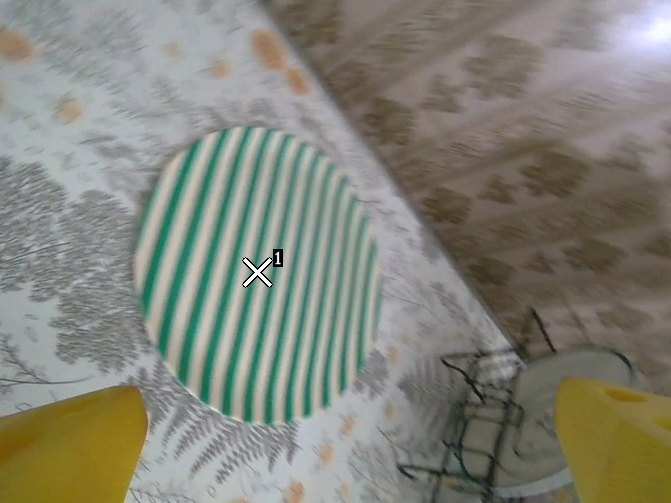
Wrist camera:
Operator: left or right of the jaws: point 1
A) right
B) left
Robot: B
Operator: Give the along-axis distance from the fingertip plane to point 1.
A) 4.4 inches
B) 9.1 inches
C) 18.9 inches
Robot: B
